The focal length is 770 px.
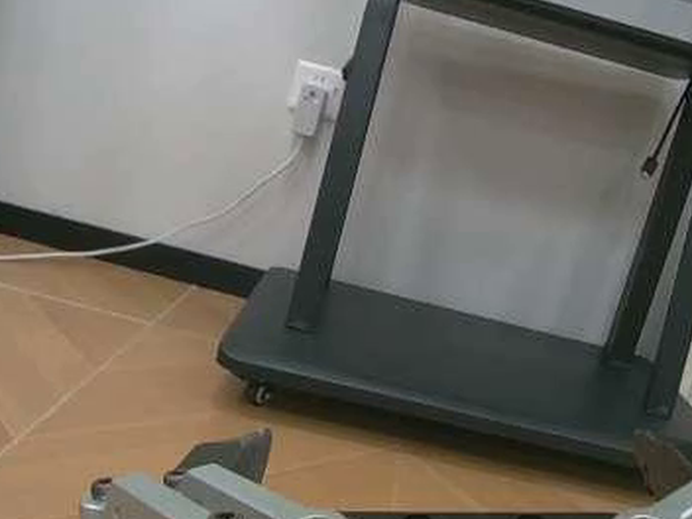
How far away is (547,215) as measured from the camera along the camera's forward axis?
133.2 cm

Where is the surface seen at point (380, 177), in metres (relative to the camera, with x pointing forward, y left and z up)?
(1.350, -0.062, 0.143)

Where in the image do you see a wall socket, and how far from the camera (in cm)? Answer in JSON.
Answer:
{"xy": [311, 95], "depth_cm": 130.4}

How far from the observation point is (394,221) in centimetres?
136.3

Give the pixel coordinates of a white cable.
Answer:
(97, 252)

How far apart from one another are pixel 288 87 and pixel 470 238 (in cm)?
41.2

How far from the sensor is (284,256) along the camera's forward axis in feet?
4.588

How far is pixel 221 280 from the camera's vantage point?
1416mm

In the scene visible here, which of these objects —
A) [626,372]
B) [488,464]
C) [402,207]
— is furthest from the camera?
[402,207]

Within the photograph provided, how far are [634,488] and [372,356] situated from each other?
400 millimetres

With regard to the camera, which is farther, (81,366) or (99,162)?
(99,162)

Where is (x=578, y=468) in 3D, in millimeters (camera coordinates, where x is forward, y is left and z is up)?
(1029, -320, -288)

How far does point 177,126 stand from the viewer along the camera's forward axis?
4.511 ft

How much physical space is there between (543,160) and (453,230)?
20.0cm

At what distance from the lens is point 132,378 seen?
101.7cm

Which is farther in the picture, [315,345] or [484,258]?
[484,258]

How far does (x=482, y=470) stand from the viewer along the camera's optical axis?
0.976 metres

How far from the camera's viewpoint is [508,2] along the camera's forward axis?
0.985 meters

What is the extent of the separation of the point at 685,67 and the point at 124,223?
0.974 meters
